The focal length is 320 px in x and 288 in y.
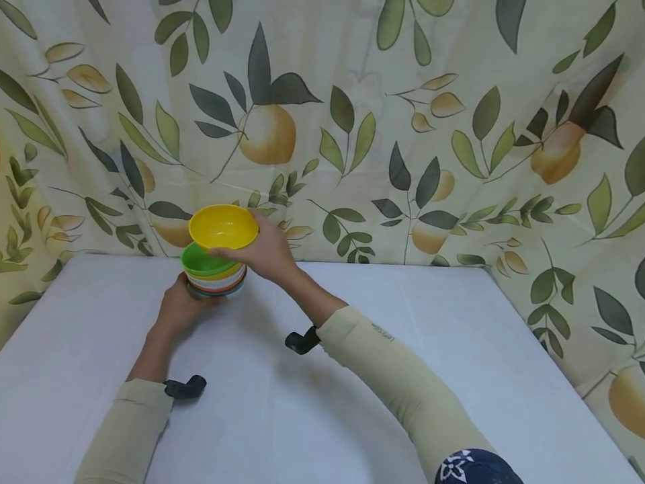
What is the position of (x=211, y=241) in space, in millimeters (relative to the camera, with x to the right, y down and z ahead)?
(-185, -1, 519)

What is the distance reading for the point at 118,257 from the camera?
69.4cm

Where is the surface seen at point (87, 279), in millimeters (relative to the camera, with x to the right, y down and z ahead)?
(-486, 86, 616)

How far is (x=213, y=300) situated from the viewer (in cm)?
59.8

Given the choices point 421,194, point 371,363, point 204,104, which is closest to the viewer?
point 371,363

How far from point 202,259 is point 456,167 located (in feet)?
1.710

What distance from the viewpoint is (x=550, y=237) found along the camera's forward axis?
65.5 cm

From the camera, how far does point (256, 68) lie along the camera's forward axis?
46.0 centimetres

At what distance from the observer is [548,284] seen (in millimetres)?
674

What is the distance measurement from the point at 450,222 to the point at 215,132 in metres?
0.527

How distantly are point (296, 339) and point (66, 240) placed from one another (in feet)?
1.885

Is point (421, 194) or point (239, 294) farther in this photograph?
point (421, 194)

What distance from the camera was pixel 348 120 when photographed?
21.27 inches

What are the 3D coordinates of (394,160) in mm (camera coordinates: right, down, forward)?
(131, -166, 611)

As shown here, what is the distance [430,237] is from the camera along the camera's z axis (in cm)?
76.7

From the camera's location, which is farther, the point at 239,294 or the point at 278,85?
the point at 239,294

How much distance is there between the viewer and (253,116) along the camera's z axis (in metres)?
0.509

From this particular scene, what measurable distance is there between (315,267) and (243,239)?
279 millimetres

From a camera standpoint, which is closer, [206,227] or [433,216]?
[206,227]

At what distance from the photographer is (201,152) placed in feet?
1.734

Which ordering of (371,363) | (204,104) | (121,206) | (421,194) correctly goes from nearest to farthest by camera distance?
(371,363) < (204,104) < (121,206) < (421,194)

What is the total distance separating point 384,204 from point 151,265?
0.542 m

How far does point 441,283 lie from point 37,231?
870mm
